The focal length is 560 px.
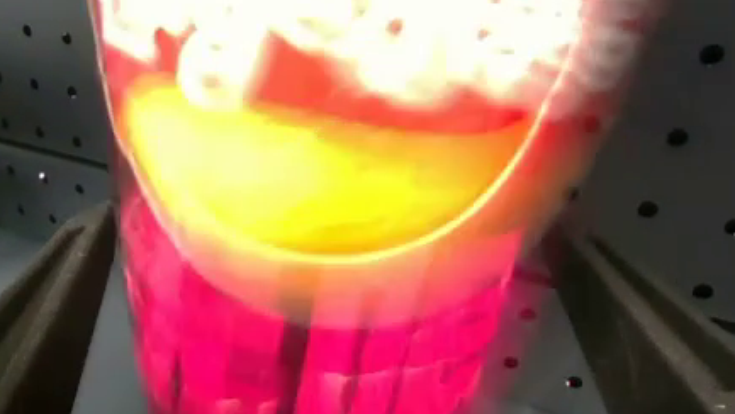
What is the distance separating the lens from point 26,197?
285 mm

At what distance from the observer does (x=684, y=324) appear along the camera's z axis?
0.302 ft

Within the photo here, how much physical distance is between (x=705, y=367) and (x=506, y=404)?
0.161m

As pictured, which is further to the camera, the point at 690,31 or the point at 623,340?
the point at 690,31

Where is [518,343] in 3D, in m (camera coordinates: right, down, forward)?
(0.059, 0.055, 0.227)

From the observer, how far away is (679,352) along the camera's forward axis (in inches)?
3.46

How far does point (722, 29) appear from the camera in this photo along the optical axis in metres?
0.173

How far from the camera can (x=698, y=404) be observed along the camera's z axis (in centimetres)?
7.9

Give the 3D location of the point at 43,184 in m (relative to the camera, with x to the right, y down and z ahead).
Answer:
(-0.172, -0.013, 0.276)

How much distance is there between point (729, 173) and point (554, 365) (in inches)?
3.60

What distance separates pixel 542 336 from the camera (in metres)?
0.224

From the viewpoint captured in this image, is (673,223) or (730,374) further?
(673,223)

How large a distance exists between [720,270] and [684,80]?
0.214 ft

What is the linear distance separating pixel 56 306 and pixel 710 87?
185 mm

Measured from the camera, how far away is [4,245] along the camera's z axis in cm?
28.6

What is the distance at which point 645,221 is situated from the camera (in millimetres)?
199

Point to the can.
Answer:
(330, 275)
